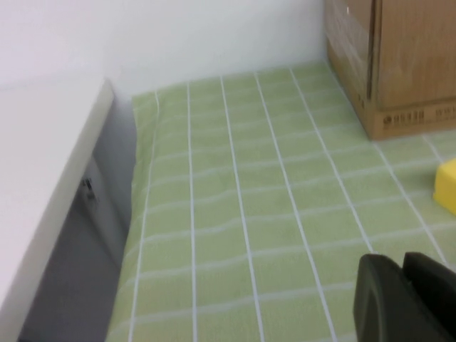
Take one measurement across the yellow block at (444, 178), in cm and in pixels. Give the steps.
Actual size ≈ 3.7 cm
Endpoints: (444, 163), (444, 207)
Apparent size = 207 − 163 = 44 px
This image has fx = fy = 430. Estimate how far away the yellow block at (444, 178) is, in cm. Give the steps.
Depth = focal length × actual size ÷ apparent size = 430 × 3.7 ÷ 44 = 36.2 cm
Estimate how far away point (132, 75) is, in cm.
62.8
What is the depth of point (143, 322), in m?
0.320
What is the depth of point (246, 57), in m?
0.604
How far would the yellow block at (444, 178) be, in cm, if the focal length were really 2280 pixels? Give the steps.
Depth = focal length × actual size ÷ apparent size = 2280 × 3.7 ÷ 44 = 191.7 cm
